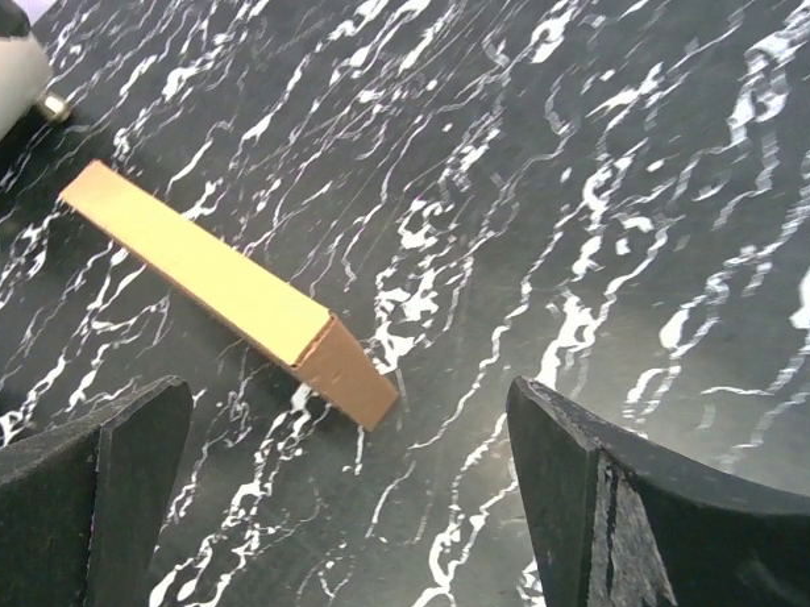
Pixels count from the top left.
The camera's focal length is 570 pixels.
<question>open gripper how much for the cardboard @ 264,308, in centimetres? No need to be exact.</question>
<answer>Around 3 cm across.</answer>
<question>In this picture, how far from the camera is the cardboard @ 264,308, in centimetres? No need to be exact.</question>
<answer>It's about 27 cm away.</answer>
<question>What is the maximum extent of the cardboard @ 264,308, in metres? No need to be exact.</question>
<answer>Somewhere around 0.23 m.</answer>
